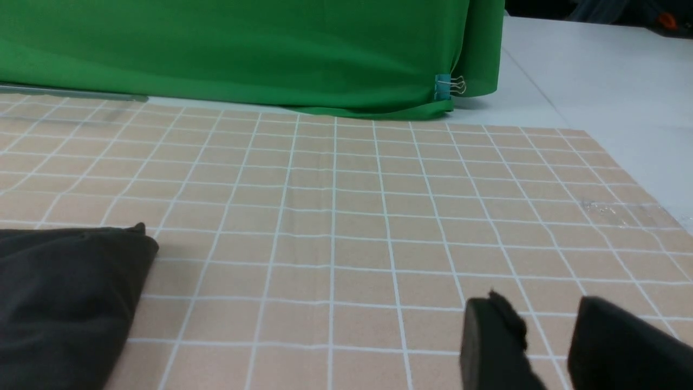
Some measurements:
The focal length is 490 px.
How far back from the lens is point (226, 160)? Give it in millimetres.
~502 millimetres
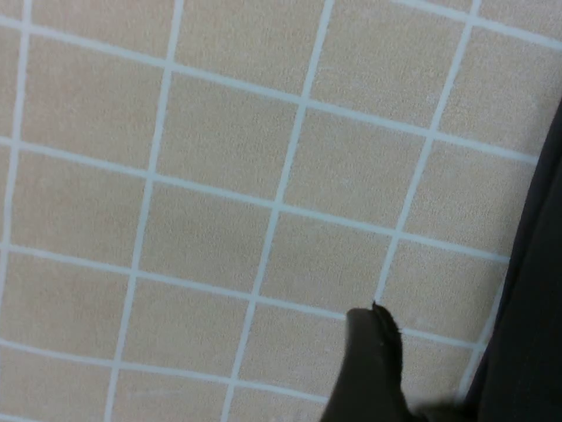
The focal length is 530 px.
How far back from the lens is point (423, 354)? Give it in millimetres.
~252 millimetres
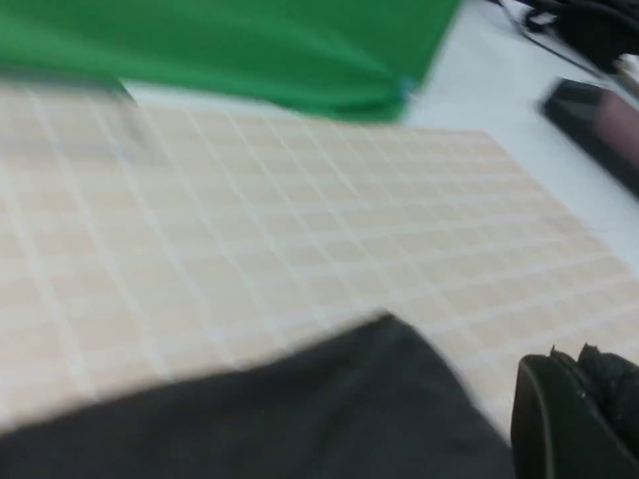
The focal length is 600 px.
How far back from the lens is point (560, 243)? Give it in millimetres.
~782 millimetres
